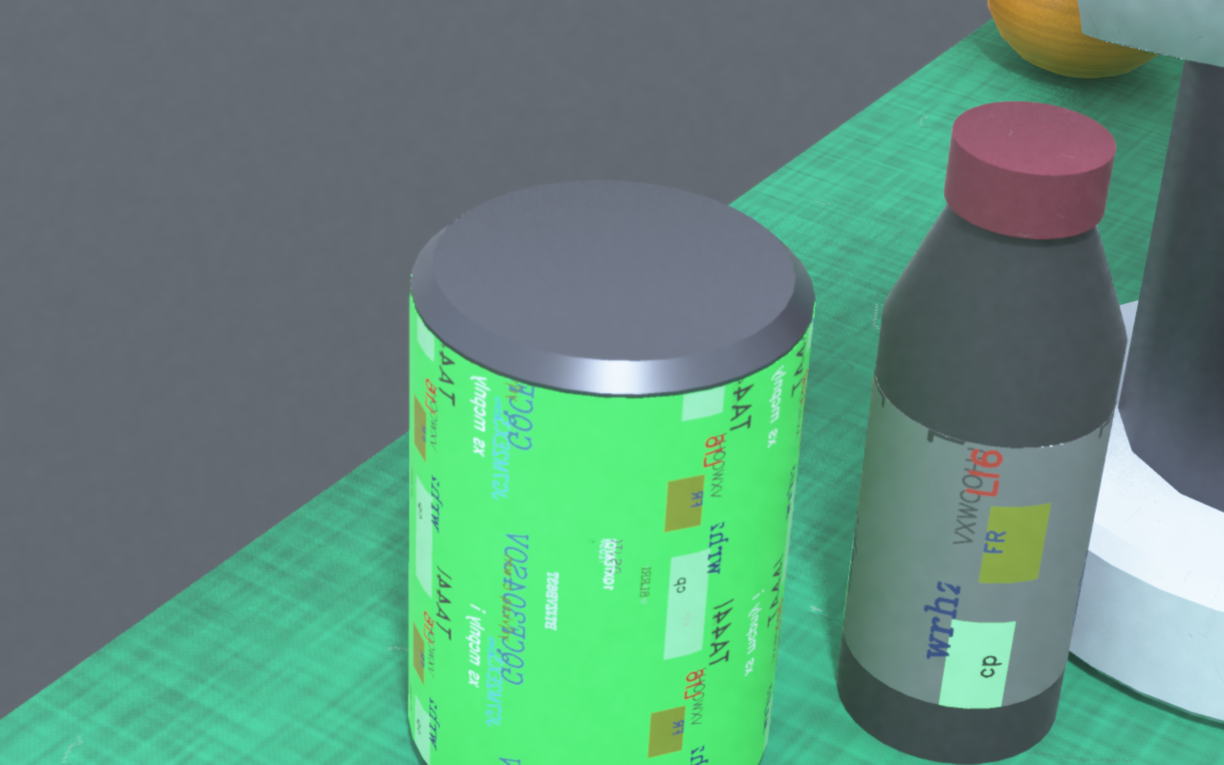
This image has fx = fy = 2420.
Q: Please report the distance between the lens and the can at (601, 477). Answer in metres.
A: Approximately 0.421 m
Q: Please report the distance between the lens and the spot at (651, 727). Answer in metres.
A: Approximately 0.454 m
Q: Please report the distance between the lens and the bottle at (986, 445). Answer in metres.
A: Approximately 0.454 m
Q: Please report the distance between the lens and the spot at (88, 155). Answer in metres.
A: Approximately 2.450 m
